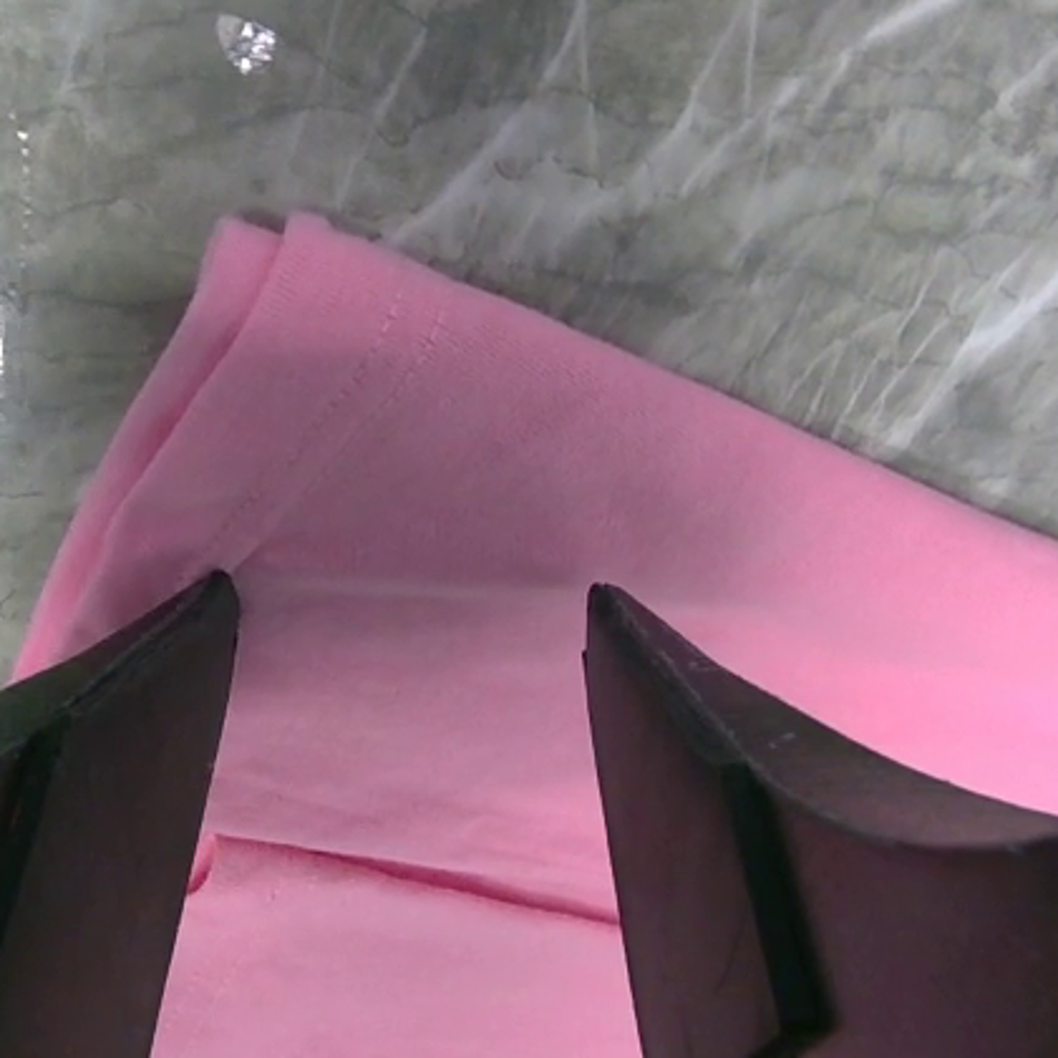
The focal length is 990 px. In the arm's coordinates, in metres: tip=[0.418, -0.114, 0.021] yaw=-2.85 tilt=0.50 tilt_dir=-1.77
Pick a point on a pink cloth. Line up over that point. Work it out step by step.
Pink cloth: at (414, 464)
Spot straight below the gripper: (391, 570)
Error right in the image ≈ 0.004 m
Error up in the image ≈ 0.020 m
Image right, in the arm's axes = (cos(yaw), sin(yaw)) = (cos(-2.85), sin(-2.85)) = (-0.958, -0.287)
Image up, in the arm's axes = (-sin(yaw), cos(yaw)) = (0.287, -0.958)
Move = error right × image right + error up × image up = 0.004 × (-0.958, -0.287) + 0.020 × (0.287, -0.958) = (0.002, -0.020) m
Target = tip + move = (0.418, -0.114) + (0.002, -0.020) = (0.420, -0.134) m
Length of the move = √(0.002² + (-0.020)²) = 0.02010 m
Lined up before moving (within 0.02 m)? 0.02010 ≥ 0.02, so no
